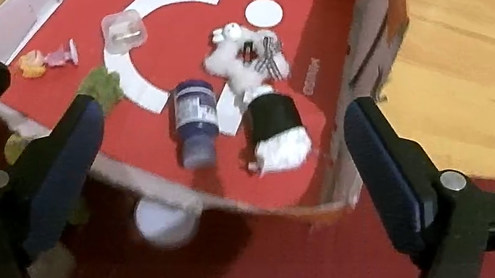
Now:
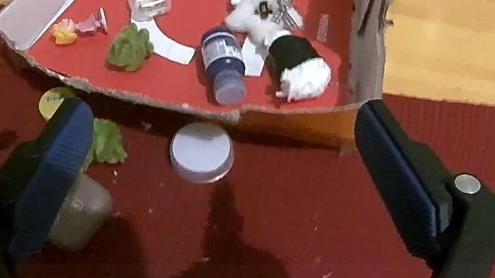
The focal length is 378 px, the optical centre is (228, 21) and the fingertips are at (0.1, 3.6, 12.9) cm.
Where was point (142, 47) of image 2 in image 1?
[110, 94]
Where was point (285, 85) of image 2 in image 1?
[259, 160]
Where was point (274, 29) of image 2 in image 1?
[255, 82]
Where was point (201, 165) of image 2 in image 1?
[163, 235]
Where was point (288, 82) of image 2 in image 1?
[263, 157]
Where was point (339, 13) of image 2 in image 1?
[332, 57]
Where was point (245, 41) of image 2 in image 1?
[223, 89]
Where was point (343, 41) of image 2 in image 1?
[331, 94]
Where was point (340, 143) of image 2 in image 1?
[311, 223]
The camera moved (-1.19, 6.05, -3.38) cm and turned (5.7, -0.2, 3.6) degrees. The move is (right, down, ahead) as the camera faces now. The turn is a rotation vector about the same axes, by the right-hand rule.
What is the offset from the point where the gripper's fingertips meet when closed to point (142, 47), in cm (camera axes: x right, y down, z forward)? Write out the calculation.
Match in image 1: (110, 94)
Lens distortion: small
Corrected for the turn = (110, 94) rotated by (-5.7, 0.2, -3.6) degrees = (115, 141)
Parallax in y = 141 - 47 = 94 px
Pixels from centre = 141 - 21 = 120 px
Depth = (focal length × move down - pixels from centre × move ahead) / parallax = (378 × 6.05 - 120 × (-3.38)) / 94 = (2286.9 - (-405.6)) / 94 = 2692.5 / 94 = 28.6 cm
Right of the camera ≈ -6.7 cm
Down from the camera ≈ 2.0 cm
Offset = (right, down, depth) - fingertips = (-6.7, 2.0, 28.6) - (0.1, 3.6, 12.9) = (-6.8, -1.6, 15.7) cm
Is that point where the fingertips would close? no
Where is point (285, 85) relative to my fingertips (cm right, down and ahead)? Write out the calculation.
Match in image 1: (259, 160)
Lens distortion: small
Corrected for the turn = (259, 160) rotated by (-5.7, 0.2, -3.6) degrees = (272, 202)
Parallax in y = 202 - 85 = 117 px
Pixels from centre = 202 - 21 = 181 px
Depth = (focal length × move down - pixels from centre × move ahead) / parallax = (378 × 6.05 - 181 × (-3.38)) / 117 = (2286.9 - (-611.78)) / 117 = 2898.68 / 117 = 24.8 cm
Right of the camera = (x - centre x) × depth / focal length = (285 - 228) × 24.8 / 378 = 3.7 cm
Down from the camera = (y - centre y) × depth / focal length = (85 - 21) × 24.8 / 378 = 4.2 cm
Offset = (right, down, depth) - fingertips = (3.7, 4.2, 24.8) - (0.1, 3.6, 12.9) = (3.6, 0.6, 11.9) cm
Is that point where the fingertips would close? no
